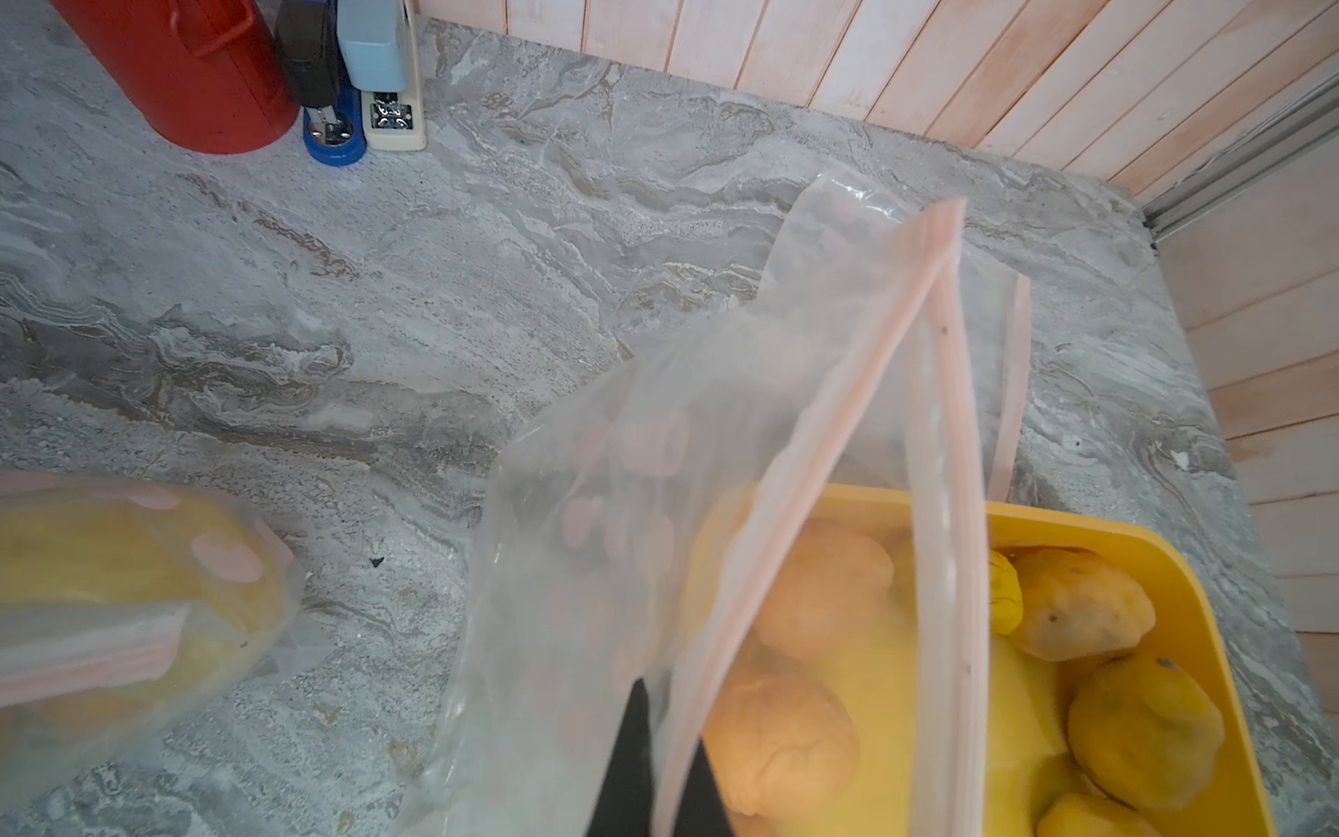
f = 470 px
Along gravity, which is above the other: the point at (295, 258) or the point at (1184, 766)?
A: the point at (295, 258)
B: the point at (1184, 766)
B
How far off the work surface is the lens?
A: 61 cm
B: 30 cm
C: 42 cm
B
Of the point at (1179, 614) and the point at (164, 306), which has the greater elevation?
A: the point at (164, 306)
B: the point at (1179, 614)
B
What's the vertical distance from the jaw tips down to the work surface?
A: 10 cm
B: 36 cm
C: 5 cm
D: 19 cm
D
